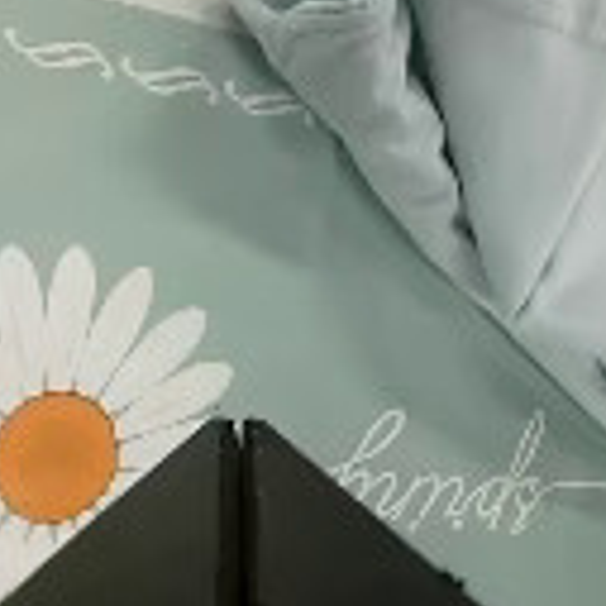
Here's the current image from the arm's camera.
(1) In this picture, how far from the camera is the spot at x=498, y=355? Round it.
Solution: about 41 cm
(2) is the spot at x=345, y=412 further away than 20 cm from cam
Solution: yes
(3) What's the depth of the spot at x=460, y=422 in this frame? Round it.
Solution: about 40 cm
(4) Given 20 cm, is the spot at x=484, y=522 nearer the camera than that?
Solution: no
(5) Does the spot at x=570, y=512 or the spot at x=7, y=369 sit farther from the camera?
Solution: the spot at x=570, y=512
(6) Compute the depth of the spot at x=570, y=303 in camera coordinates. Round it.
Solution: about 40 cm
(7) Give an estimate of the distance between the spot at x=570, y=512 and the spot at x=345, y=412. Round it.
Solution: about 11 cm
